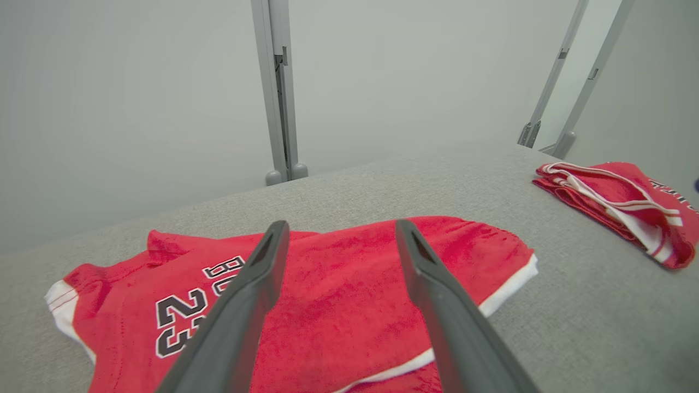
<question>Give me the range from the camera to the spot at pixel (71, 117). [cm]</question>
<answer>about 40.4 centimetres</answer>
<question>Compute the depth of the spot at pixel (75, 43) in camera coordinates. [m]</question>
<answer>about 0.363 metres</answer>
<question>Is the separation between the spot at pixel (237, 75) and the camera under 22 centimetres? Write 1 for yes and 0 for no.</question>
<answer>0</answer>
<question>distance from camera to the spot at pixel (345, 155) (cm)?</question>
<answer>about 74.0 centimetres</answer>
